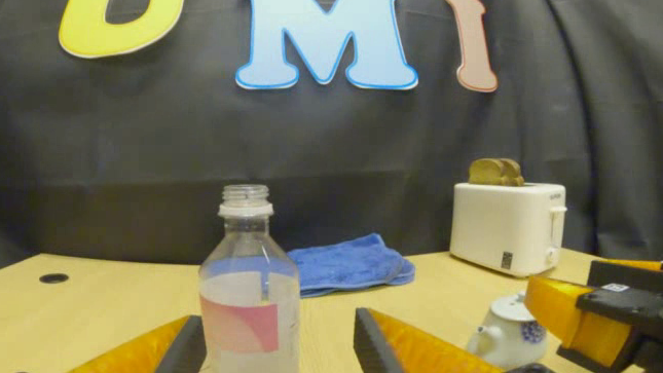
| distance camera to the teapot at pixel <509, 332> | 24 cm. |
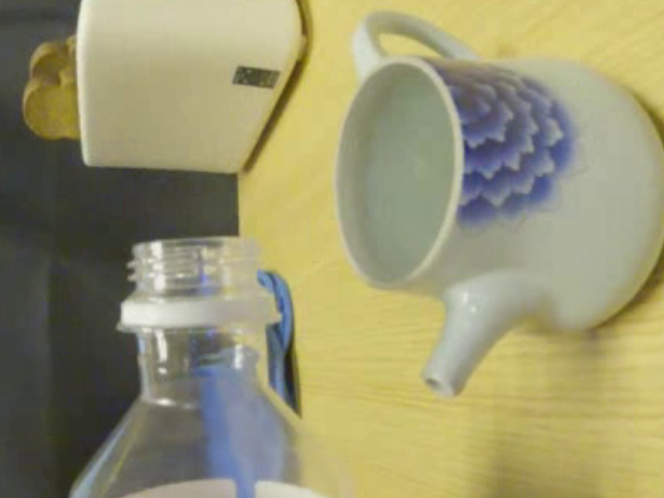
| distance camera to pixel <427, 339> | 25 cm. |
